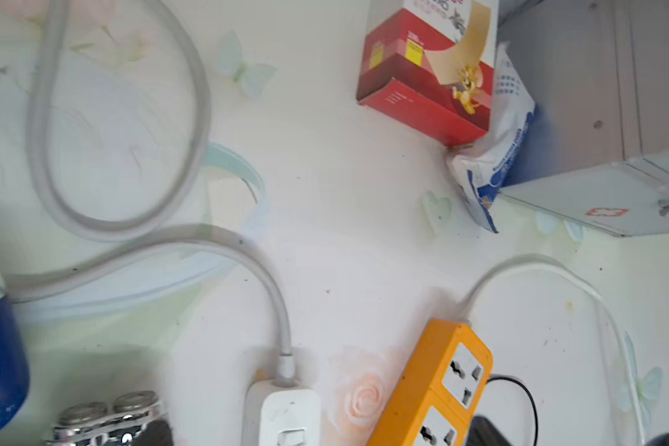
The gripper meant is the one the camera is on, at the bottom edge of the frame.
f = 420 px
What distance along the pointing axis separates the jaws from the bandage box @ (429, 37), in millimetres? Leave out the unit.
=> 279
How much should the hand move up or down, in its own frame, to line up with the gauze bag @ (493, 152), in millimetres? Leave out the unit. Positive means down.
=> 24
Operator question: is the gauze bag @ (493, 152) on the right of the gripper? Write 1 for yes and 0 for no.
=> 1
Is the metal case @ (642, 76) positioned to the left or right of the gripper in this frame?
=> right
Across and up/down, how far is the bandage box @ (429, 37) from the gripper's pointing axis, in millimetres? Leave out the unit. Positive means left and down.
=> -82, -55
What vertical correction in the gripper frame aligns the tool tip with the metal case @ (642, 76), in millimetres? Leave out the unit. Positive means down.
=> -35
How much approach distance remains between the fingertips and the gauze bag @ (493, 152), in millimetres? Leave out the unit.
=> 254
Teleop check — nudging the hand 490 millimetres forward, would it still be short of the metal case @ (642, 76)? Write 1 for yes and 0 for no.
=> 0
